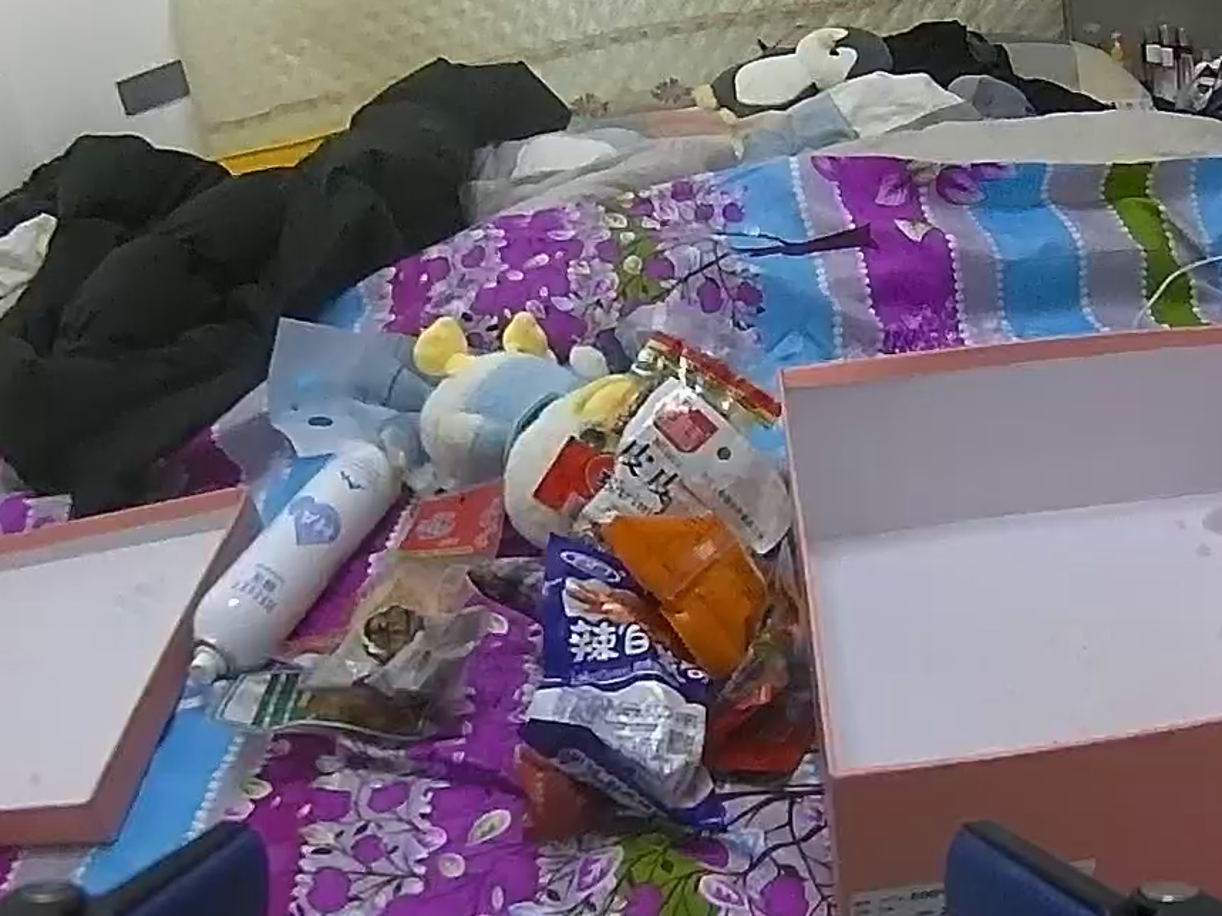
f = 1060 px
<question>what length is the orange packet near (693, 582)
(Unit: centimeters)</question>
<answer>I'd guess 8.6 cm.</answer>
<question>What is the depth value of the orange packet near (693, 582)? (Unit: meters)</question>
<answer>That's 0.541 m.</answer>
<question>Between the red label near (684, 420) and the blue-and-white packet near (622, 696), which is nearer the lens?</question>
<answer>The blue-and-white packet is in front.</answer>
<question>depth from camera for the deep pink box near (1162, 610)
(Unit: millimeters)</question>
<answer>Roughly 546 mm.</answer>
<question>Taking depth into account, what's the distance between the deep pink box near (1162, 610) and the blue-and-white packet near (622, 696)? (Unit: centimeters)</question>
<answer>It comes to 31.5 cm.</answer>
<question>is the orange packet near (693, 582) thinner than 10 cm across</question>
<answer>Yes</answer>
